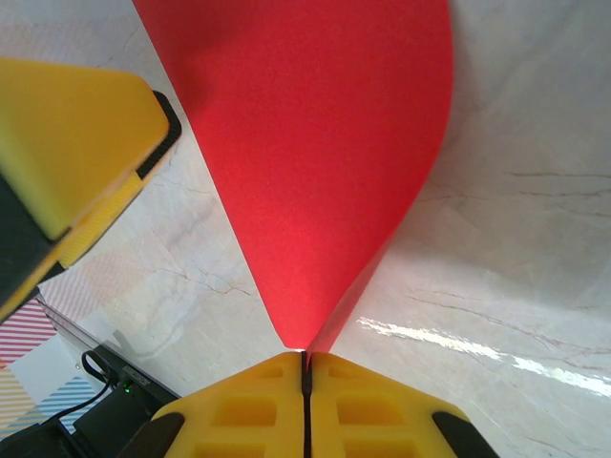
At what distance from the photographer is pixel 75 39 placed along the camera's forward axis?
162 millimetres

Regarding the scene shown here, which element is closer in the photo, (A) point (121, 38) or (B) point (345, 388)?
(B) point (345, 388)

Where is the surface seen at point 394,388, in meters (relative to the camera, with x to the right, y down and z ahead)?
(0.018, 0.030, 0.070)

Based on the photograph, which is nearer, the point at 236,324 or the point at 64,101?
the point at 64,101

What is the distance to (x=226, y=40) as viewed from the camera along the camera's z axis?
0.110 metres

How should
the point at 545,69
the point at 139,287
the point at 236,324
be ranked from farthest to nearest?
the point at 139,287 → the point at 236,324 → the point at 545,69

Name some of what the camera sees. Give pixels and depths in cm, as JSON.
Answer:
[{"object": "sheet", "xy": [315, 143], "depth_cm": 10.8}, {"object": "table", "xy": [536, 238], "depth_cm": 8.4}]

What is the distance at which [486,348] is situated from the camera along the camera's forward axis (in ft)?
0.351

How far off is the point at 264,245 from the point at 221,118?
50 mm

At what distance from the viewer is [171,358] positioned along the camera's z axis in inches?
11.62

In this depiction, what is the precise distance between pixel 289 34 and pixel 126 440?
37.8 centimetres

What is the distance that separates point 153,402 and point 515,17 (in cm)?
40.3

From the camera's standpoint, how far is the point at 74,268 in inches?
13.72

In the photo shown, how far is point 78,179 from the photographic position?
0.239ft

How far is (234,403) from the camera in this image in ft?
0.228

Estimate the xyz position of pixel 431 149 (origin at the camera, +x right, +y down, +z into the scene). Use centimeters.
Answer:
(3.1, -1.9, 8.9)

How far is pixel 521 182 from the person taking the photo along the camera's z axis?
0.265 ft

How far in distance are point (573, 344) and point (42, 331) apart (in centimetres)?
69.2
